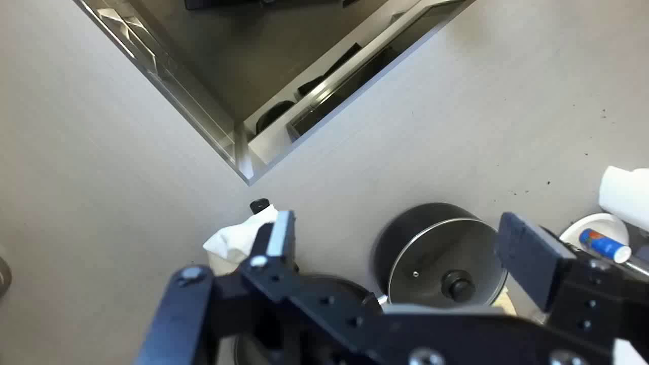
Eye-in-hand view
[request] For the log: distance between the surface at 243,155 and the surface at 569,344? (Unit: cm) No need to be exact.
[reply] 91 cm
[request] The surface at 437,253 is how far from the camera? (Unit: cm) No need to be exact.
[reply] 68 cm
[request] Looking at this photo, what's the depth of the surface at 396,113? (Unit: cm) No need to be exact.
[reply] 70 cm
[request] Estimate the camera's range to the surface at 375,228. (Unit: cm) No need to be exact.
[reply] 77 cm
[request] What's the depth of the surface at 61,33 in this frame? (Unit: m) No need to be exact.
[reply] 0.55 m
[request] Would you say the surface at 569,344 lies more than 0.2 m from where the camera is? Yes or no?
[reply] no
